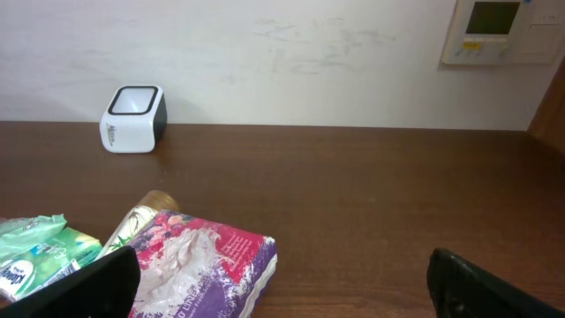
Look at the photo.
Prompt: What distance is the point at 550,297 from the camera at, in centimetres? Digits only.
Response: 28.0

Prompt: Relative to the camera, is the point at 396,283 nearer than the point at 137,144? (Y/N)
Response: Y

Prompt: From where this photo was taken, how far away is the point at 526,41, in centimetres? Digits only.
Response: 55.6

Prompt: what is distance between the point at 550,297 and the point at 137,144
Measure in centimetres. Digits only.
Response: 58.2

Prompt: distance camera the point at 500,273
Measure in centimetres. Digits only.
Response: 30.3

